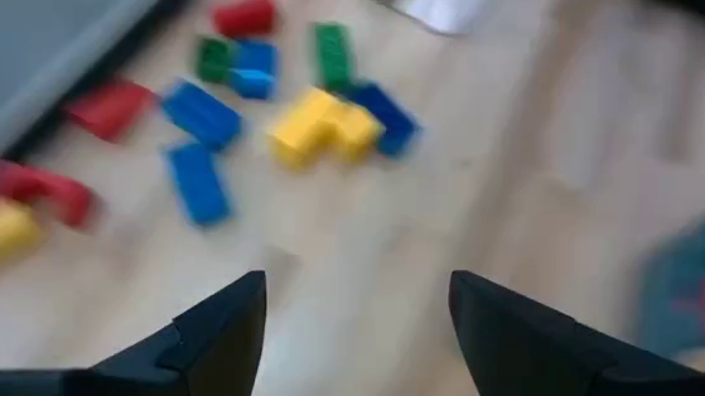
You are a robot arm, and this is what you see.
(1) how long is the blue block located at (209, 120)
1: 2.9 cm
2: 6.3 cm
Solution: 2
(2) How wide is the blue block located at (209, 120) from the gripper's point of view?
1: 6.6 cm
2: 11.9 cm
3: 3.6 cm
Solution: 3
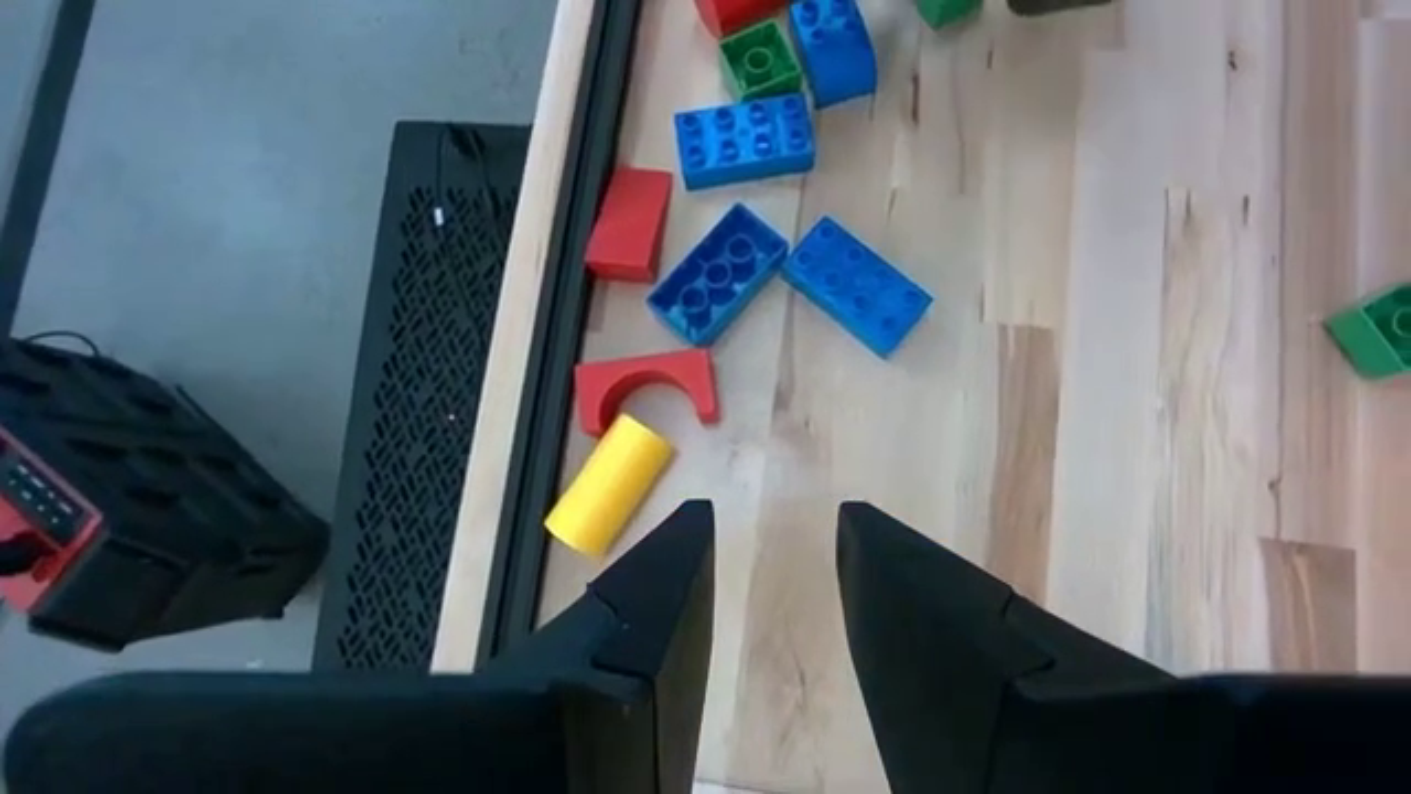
(3) how long is the yellow block located at (629, 459)
1: 6.0 cm
2: 3.8 cm
Solution: 1
(4) How wide is the red block located at (625, 243) from the gripper's point of view?
1: 1.9 cm
2: 3.1 cm
Solution: 2
